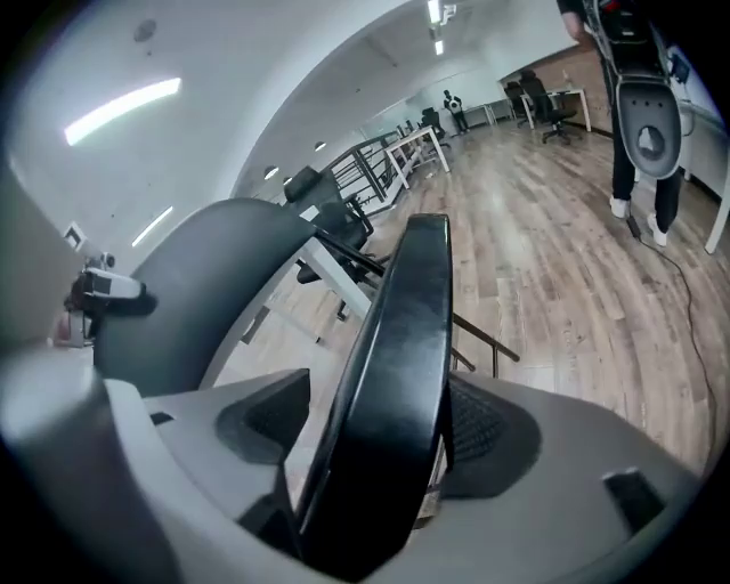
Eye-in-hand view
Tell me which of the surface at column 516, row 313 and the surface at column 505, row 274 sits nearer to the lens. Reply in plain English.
The surface at column 516, row 313 is in front.
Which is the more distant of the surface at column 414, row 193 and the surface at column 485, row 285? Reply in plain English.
That would be the surface at column 414, row 193.
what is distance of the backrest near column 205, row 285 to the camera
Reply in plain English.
About 220 millimeters from the camera.
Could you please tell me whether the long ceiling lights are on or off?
Switched on
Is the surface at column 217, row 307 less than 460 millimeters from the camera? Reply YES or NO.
YES
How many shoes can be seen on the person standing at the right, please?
Two shoes can be seen on that person.
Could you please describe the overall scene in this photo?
This is a wide, fisheye view of an office with a wood-look floor, pale walls, desks and dark office chairs. Grey gripper jaws with a glossy black object between them fill the foreground. Someone in dark trousers stands on the right with a grey device, and another figure is visible in the far background.
